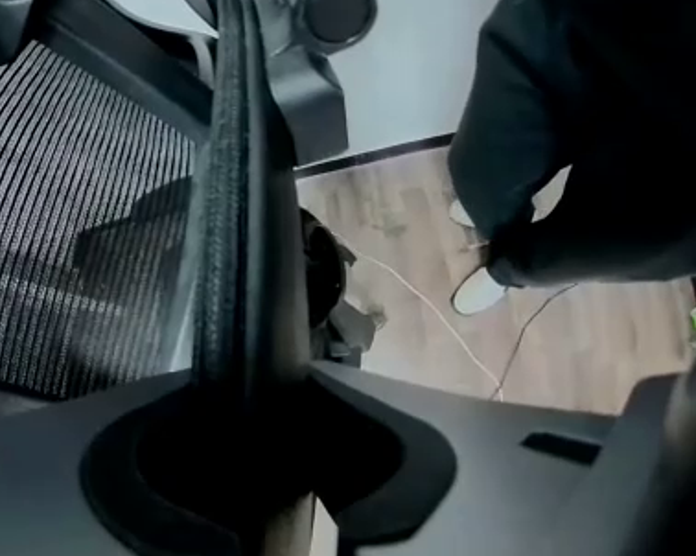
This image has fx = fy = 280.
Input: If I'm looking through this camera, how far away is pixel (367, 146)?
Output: 42.4 in.
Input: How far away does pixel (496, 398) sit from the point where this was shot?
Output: 36.3 in.
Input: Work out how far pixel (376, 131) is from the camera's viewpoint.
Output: 39.9 in.
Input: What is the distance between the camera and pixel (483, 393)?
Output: 36.5 in.
